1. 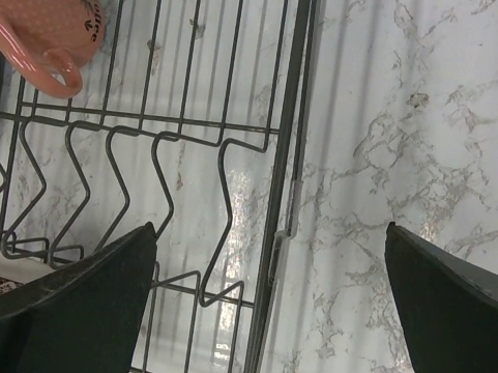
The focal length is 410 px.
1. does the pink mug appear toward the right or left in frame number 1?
left
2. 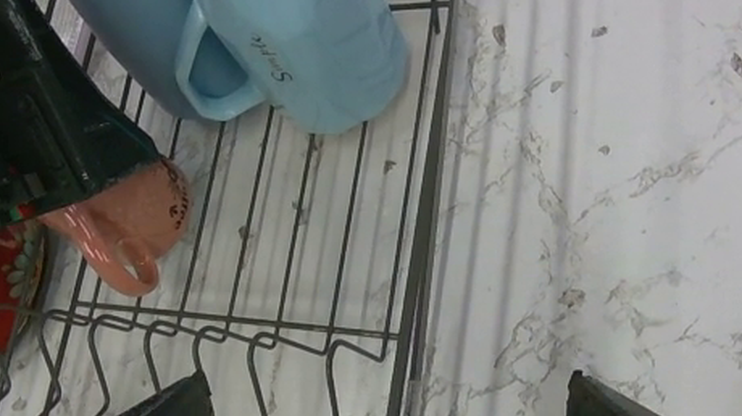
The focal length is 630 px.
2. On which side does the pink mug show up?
left
